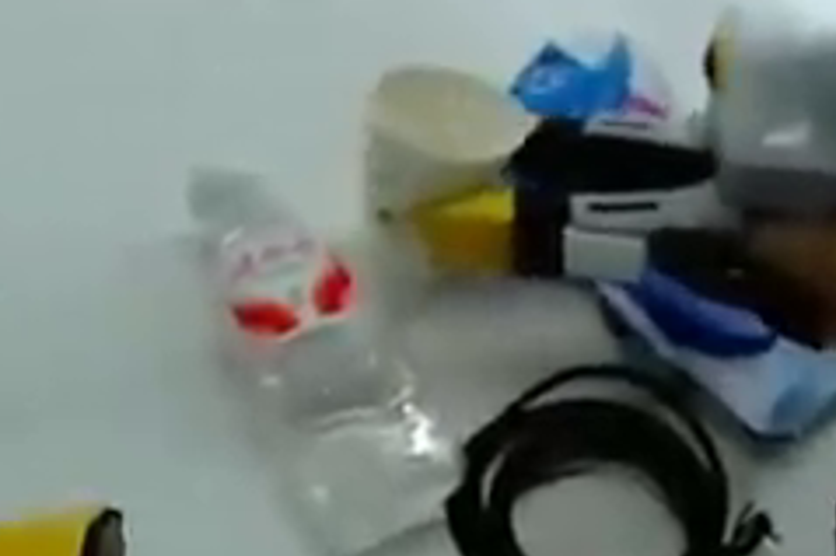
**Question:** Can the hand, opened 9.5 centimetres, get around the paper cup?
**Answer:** yes

